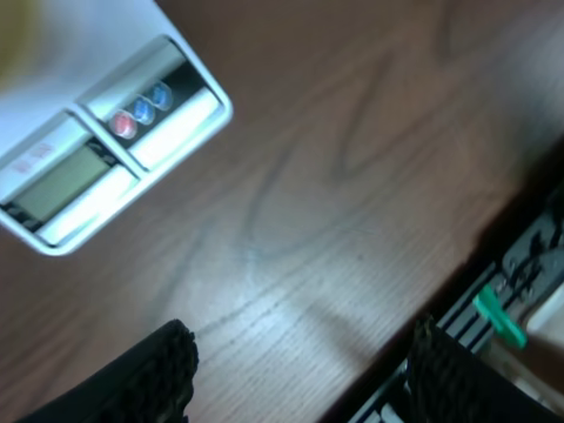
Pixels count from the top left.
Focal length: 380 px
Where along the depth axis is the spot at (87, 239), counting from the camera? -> 10.2 inches from the camera.
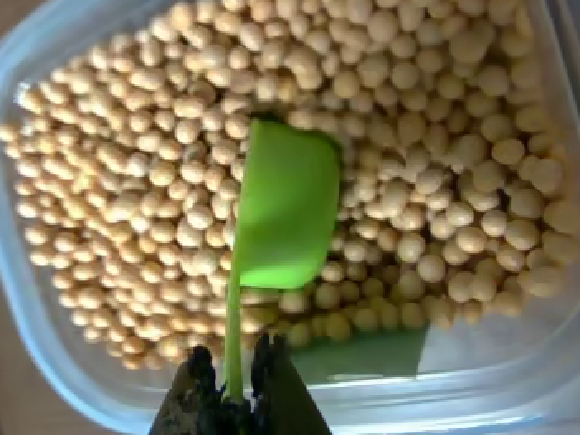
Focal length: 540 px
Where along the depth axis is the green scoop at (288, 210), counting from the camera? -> 5.0 inches from the camera.
